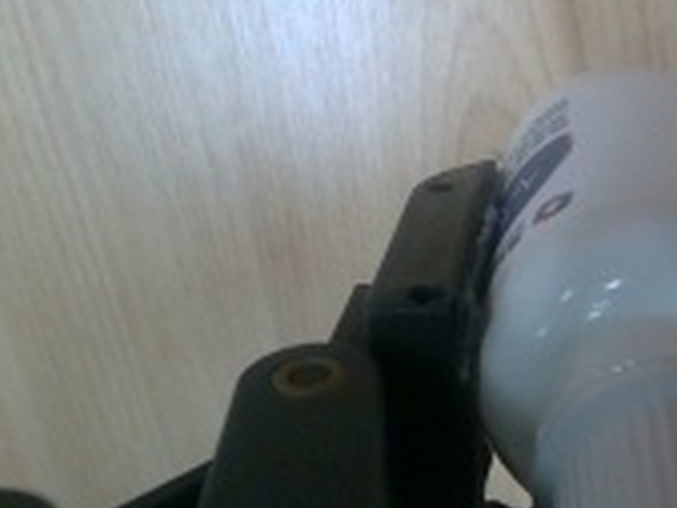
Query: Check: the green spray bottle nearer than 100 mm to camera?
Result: This image doesn't seem to have a green spray bottle in it.
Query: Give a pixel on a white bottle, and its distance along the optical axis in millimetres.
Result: column 654, row 382, 63 mm
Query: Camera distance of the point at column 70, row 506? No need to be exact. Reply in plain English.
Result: About 210 mm from the camera.
